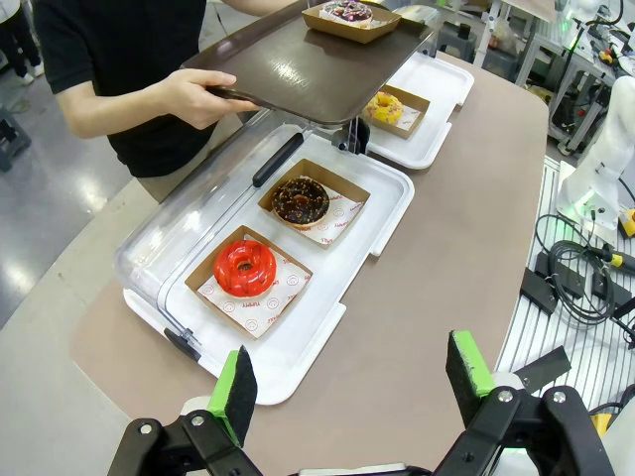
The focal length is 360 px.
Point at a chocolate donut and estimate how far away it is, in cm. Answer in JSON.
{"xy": [301, 202], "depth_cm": 58.4}
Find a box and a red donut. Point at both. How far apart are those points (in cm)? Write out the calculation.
Box: pixel (362, 35), depth ≈ 52.4 cm
Red donut: pixel (245, 263), depth ≈ 51.7 cm
Gap in the image plane ≈ 41.5 cm
Depth gap = 52.4 - 51.7 = 0.7 cm
Distance = √(gap in the image plane² + depth gap²) = √(41.5² + 0.7²) = 41.5 cm
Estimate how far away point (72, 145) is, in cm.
194.2
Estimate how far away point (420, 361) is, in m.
0.48
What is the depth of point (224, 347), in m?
0.47
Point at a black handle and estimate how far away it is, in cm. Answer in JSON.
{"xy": [294, 143], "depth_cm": 41.7}
